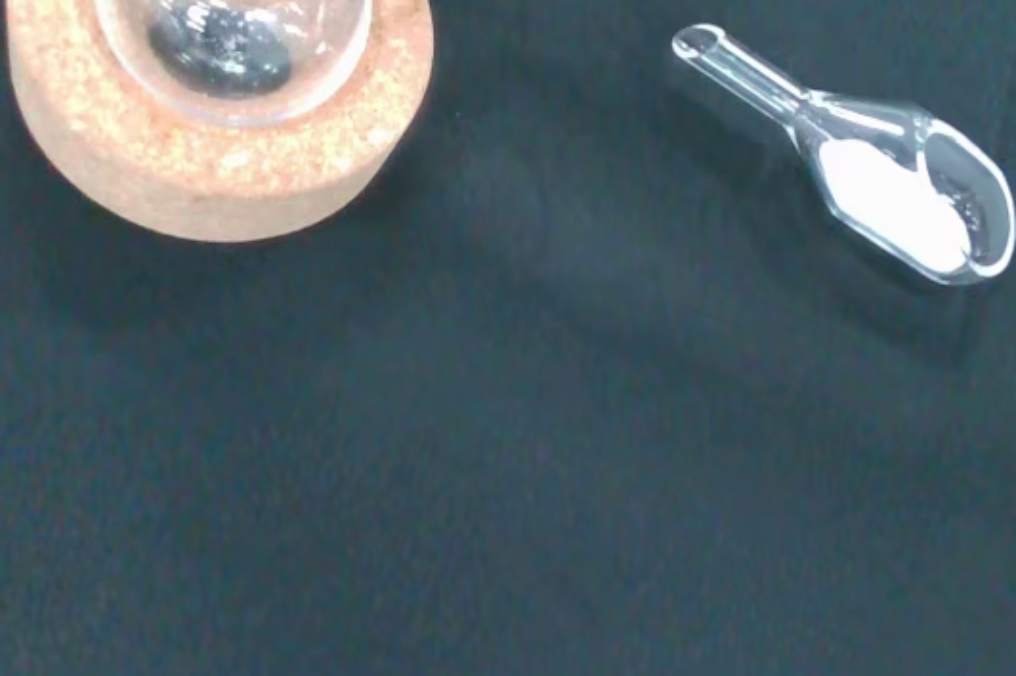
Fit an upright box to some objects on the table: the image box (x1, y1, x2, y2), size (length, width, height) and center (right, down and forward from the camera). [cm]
1. glass weighing funnel: [672, 25, 1016, 286]; [10.4, 3.0, 2.5]; [8.8, -4.9, 29.5] cm

